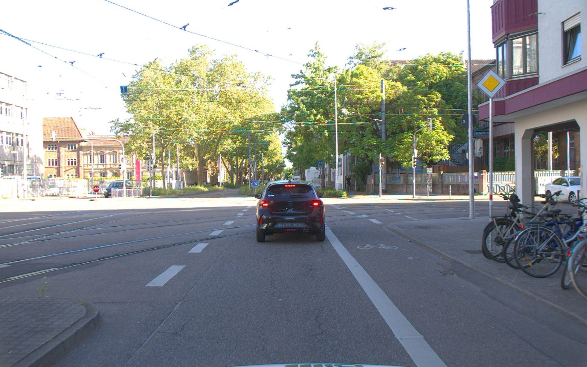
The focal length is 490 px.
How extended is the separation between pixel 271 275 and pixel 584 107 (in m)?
10.7

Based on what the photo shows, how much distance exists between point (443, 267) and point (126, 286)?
524 centimetres

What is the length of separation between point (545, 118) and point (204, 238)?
11.2 metres

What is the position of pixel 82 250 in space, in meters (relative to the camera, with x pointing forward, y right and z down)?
(11.06, -4.83, 1.50)

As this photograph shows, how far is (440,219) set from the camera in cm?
1706

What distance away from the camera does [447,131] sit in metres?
46.3

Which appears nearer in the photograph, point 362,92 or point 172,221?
point 172,221

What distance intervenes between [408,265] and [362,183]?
4429cm

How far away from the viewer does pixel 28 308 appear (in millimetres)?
5410

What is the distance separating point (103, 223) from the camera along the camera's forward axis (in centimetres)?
1873

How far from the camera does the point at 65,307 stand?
544 cm

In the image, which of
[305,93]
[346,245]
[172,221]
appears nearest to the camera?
[346,245]

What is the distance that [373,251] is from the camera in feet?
34.3

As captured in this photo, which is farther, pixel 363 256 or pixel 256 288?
pixel 363 256

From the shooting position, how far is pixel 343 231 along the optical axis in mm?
14115

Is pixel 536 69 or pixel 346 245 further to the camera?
pixel 536 69

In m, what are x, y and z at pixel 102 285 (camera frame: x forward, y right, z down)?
(7.31, -2.89, 1.48)

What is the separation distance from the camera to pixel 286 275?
782 centimetres

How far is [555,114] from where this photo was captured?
49.4ft

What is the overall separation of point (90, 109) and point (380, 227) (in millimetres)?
19473

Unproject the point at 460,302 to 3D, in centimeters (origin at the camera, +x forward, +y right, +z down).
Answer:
(625, 205, 147)

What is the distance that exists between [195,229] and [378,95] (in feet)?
108

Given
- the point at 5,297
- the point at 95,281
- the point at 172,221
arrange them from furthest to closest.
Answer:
1. the point at 172,221
2. the point at 95,281
3. the point at 5,297
